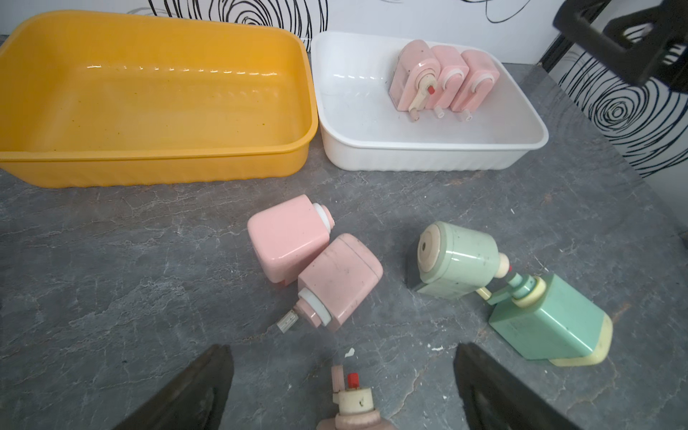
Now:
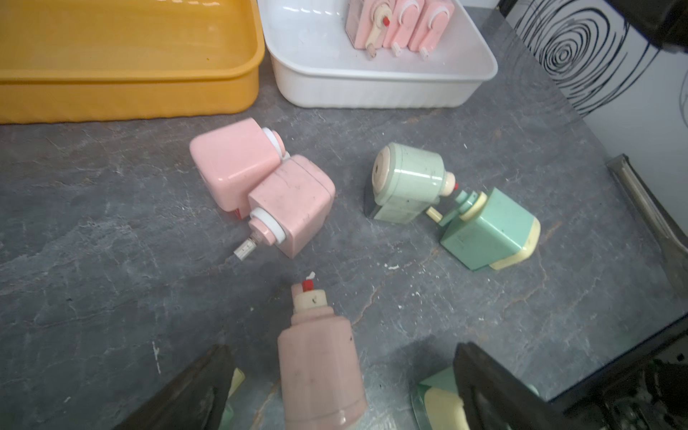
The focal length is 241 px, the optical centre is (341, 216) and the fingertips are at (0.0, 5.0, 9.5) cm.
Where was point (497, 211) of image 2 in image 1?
[560, 304]
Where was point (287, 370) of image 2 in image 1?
out of view
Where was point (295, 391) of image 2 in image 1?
out of view
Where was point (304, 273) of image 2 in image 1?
[343, 349]
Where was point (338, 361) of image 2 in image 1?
out of view
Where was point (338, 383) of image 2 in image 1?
out of view
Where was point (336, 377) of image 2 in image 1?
out of view
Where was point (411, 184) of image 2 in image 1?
[462, 269]
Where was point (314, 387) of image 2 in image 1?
out of view
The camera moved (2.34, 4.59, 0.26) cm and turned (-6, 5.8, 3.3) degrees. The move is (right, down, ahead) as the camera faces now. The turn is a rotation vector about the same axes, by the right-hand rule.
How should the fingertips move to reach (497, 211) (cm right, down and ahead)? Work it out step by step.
In image 1: (560, 304)
Lens distortion: small, but non-square pixels can throw off triangulation
Estimated depth ~ 24.9 cm
Right of the camera = (x - centre x) * depth / focal length = (497 - 341) * 24.9 / 241 = 16.1 cm
Down from the camera = (y - centre y) * depth / focal length = (211 - 216) * 24.9 / 241 = -0.5 cm
From the fingertips = (right, down, depth) - fingertips = (16.1, -0.5, 24.9) - (0.0, 5.0, 9.5) = (16.1, -5.5, 15.4) cm
Would closing now pinch that exact spot? no
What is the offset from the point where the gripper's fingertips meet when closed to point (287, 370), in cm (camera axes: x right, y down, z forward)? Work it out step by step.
In image 1: out of view, so can't triangulate
Estimated depth ~ 15.7 cm
Right of the camera ~ -3.5 cm
Down from the camera ~ 9.4 cm
From the fingertips = (right, down, depth) - fingertips = (-3.5, 9.4, 15.7) - (0.0, 5.0, 9.5) = (-3.5, 4.4, 6.2) cm
Would closing now pinch that exact spot? no
